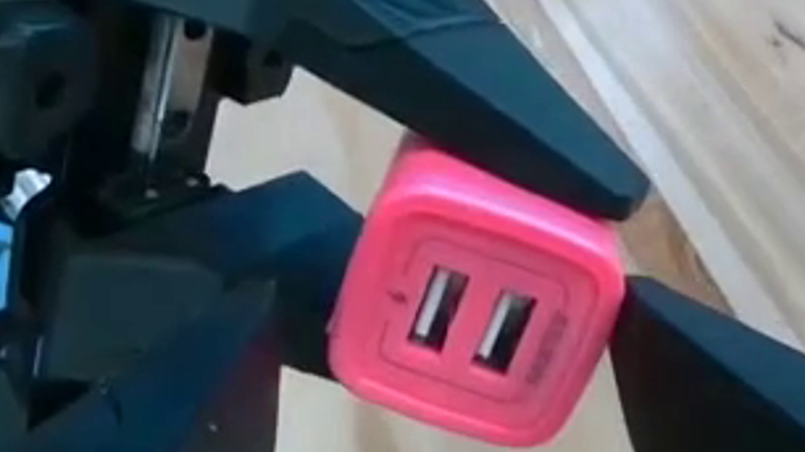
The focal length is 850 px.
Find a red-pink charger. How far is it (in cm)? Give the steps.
Position in the image: (482, 293)
Edges: (355, 253), (597, 360)
Span in the image = √((597 − 355)² + (360 − 253)²) = 265 px
Real span ≈ 3.2 cm
Distance = focal length × real span ÷ span in the image = 850 × 3.2 ÷ 265 = 10.3 cm
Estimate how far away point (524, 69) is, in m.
0.122
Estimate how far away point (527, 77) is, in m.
0.121
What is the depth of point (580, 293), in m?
0.102
